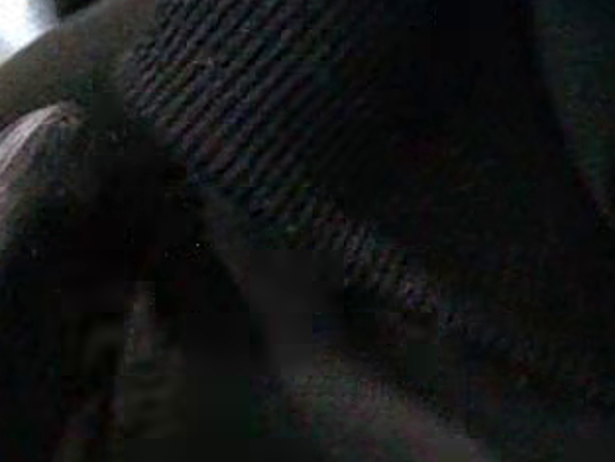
Is it the spot at (x=360, y=22) or the spot at (x=166, y=195) that's farther from the camera?
The spot at (x=166, y=195).
Estimate depth: the spot at (x=32, y=231). Report lengths in m.
0.073 metres.
Next: the spot at (x=189, y=227) or the spot at (x=22, y=459), which is closer to the camera?
The spot at (x=22, y=459).
Tell me how far into the scene the spot at (x=183, y=289) sits, measured from the camera. Report lengths in m.
0.101 metres.
